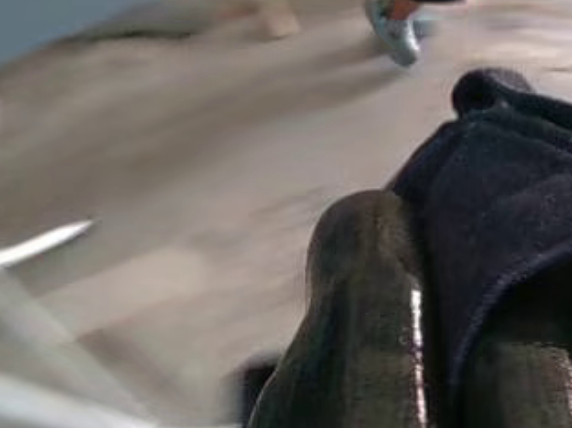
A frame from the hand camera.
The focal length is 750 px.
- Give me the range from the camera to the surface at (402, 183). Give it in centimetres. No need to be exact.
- About 10 cm.
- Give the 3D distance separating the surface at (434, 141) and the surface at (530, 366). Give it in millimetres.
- Around 41 mm.
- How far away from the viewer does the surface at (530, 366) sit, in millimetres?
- I'd say 59 mm.
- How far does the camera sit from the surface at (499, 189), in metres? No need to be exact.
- Estimated at 0.08 m.
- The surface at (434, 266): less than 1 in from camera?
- No.
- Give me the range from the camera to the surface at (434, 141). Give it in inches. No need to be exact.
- It's 4 in away.
